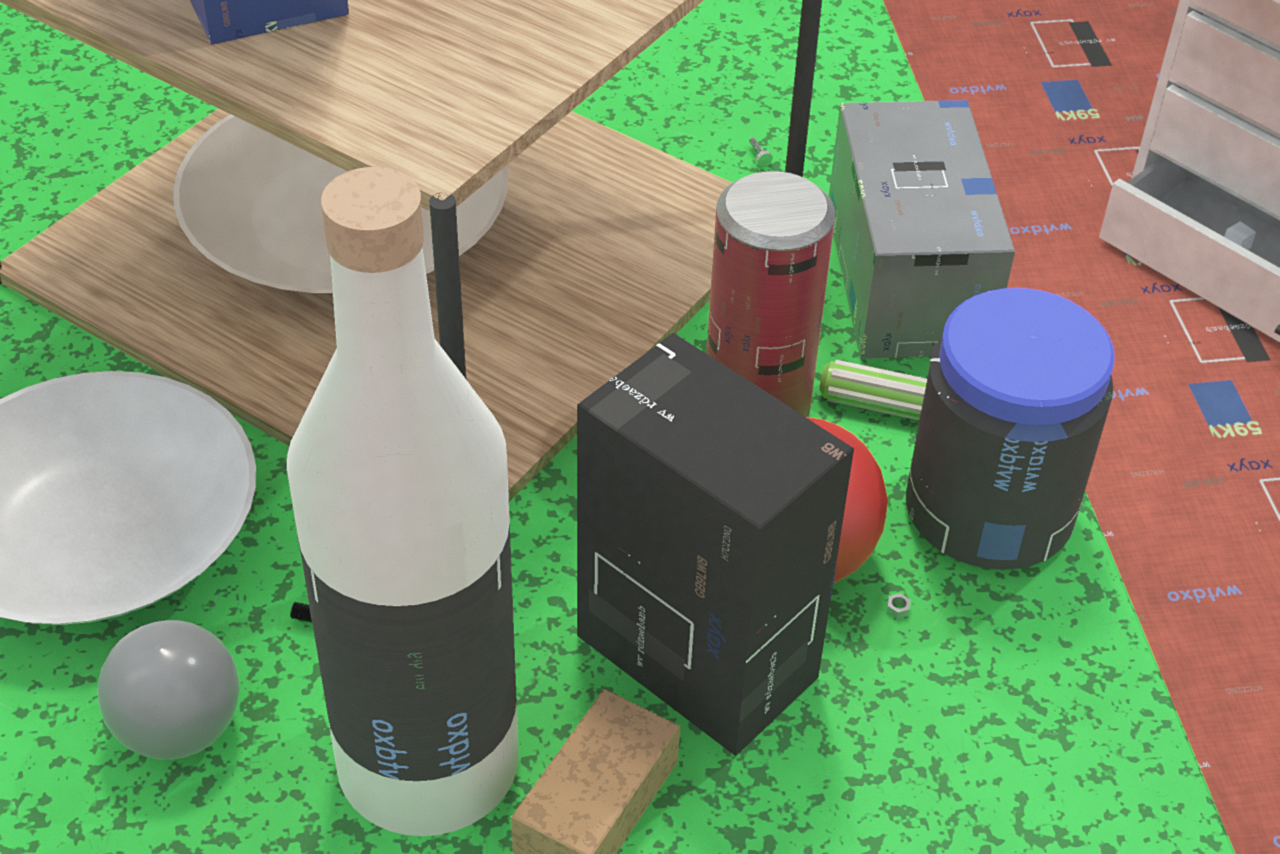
Given 100cm, is the ball seen at column 168, row 690 nearer the camera than that? (yes/no) -> yes
I'd like to know how much farther the surface at column 519, row 156 is than the box seen at column 598, row 781 from where the camera is. Tell me briefly. -> About 30.4cm further away.
how far away is the box seen at column 598, row 781 from the bottle seen at column 404, row 535
Tell me briefly. -> Roughly 17.2cm.
What's the camera depth reading for the bottle seen at column 404, row 535? Tell me briefly. -> About 62.8cm.
what is distance of the surface at column 715, row 327 to the camera
Tell me briefly. -> The depth is 87.4cm.
